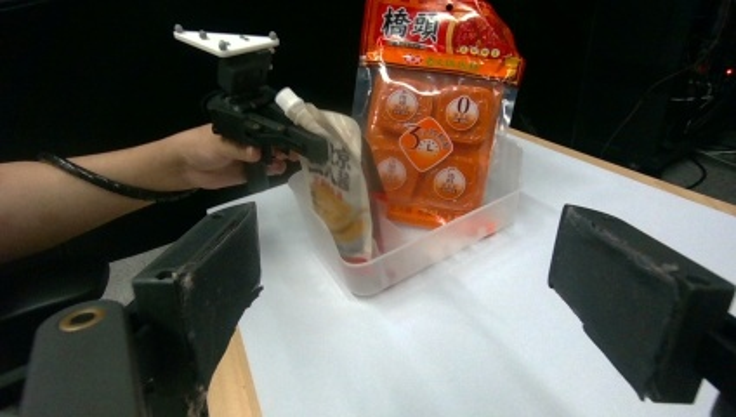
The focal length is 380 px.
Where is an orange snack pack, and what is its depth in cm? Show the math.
Pixel: (440, 66)
Opposite edges: (354, 102), (507, 120)
Span in pixels = sqrt((507 - 354)^2 + (120 - 102)^2) = 154 px
True span ≈ 17.8 cm
Distance from the camera = focal length * true span / span in pixels = 380 * 17.8 / 154 = 43.9 cm
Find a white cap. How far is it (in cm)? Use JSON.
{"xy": [287, 99], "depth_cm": 33.4}
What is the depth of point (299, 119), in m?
0.33
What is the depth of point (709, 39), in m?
1.38
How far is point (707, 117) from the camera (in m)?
1.52
